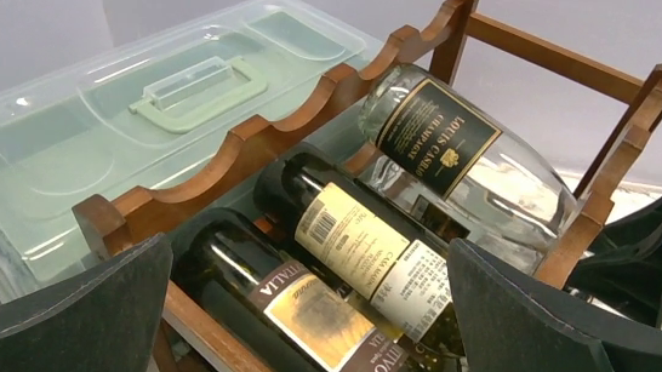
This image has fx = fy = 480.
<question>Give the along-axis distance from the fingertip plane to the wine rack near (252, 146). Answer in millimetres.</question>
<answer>approx. 153 mm</answer>
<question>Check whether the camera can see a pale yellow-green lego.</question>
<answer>no</answer>
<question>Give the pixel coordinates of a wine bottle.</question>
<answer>(509, 177)</answer>
